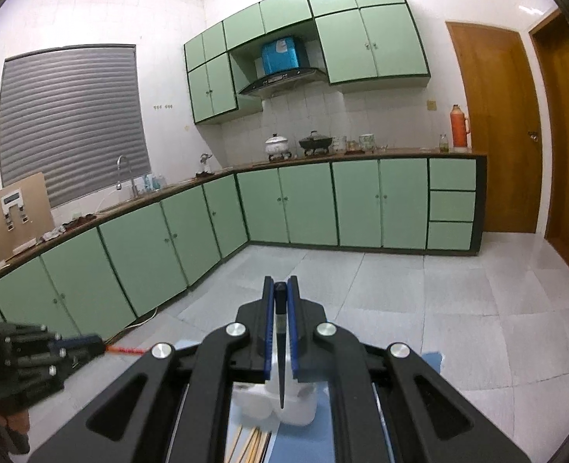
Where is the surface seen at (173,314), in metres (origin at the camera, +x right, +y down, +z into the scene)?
(-0.771, 0.583, 1.463)

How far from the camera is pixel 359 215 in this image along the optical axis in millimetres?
1778

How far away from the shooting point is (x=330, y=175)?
5.796 feet

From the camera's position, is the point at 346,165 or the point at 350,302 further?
the point at 346,165

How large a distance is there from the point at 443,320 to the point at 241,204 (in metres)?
1.956

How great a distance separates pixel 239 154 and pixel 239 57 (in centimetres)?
116.1

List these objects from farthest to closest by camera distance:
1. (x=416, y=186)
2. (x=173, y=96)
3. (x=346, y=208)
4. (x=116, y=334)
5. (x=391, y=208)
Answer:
(x=173, y=96) → (x=346, y=208) → (x=391, y=208) → (x=416, y=186) → (x=116, y=334)

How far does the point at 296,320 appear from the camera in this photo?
9.4 cm

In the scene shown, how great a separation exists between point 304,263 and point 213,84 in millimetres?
1949

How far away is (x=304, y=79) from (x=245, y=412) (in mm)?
2163

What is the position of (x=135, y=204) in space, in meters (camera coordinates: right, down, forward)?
(-0.963, -0.167, 1.316)

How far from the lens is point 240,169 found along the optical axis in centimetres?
213.6

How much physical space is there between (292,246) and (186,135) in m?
1.616

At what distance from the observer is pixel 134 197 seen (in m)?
1.698

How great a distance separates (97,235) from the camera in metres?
1.100

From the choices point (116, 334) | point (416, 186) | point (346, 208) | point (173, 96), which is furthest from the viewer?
point (173, 96)

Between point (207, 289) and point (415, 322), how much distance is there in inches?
57.61

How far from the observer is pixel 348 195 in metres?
1.756

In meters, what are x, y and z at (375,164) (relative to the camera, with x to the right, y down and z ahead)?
(0.653, -0.475, 1.558)

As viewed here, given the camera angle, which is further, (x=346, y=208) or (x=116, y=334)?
(x=346, y=208)

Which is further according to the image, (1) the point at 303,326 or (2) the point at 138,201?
(2) the point at 138,201

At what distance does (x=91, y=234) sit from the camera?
42.06 inches

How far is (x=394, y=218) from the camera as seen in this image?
164.9 centimetres
